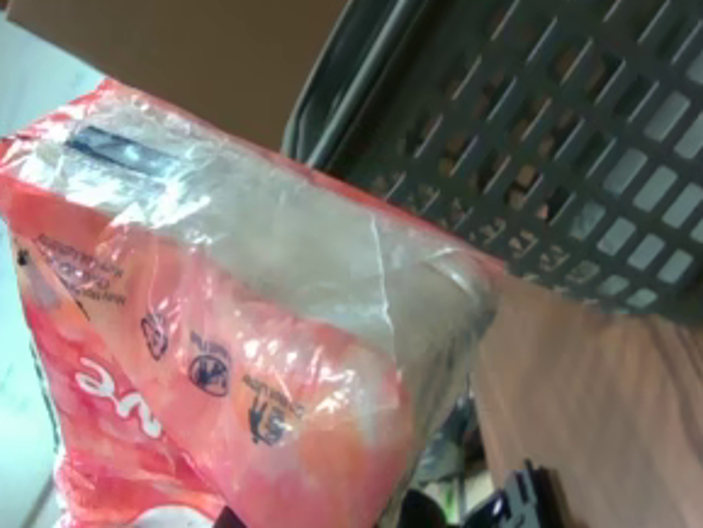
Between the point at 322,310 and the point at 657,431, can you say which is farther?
the point at 657,431

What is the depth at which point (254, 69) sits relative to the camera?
32.21 inches

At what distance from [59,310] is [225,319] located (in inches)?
0.90

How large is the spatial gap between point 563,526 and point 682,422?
11.8cm

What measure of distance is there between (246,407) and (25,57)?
2.955 meters

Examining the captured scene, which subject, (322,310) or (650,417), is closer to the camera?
(322,310)

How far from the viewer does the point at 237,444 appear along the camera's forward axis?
7.5 centimetres

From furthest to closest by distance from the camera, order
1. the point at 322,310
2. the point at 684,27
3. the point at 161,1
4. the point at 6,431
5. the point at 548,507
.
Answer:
1. the point at 6,431
2. the point at 161,1
3. the point at 548,507
4. the point at 684,27
5. the point at 322,310

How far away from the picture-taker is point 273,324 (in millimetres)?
71

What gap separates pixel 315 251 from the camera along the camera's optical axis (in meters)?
0.078

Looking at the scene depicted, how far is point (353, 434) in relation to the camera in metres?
0.069

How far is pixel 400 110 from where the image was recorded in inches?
16.60

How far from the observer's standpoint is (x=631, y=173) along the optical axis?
0.456 metres

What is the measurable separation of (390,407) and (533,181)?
403 mm

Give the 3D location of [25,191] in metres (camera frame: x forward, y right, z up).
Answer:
(0.079, -0.034, 0.008)

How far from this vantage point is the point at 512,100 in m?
0.428

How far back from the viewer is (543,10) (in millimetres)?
405

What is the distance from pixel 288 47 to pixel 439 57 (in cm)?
42.9

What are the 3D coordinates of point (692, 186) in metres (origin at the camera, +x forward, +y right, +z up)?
(0.462, 0.194, 0.045)

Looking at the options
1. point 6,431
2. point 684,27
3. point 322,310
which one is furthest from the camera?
point 6,431

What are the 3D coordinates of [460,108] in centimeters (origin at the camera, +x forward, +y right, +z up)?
(42.6, 5.8, 8.4)

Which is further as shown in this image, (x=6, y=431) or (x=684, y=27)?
(x=6, y=431)
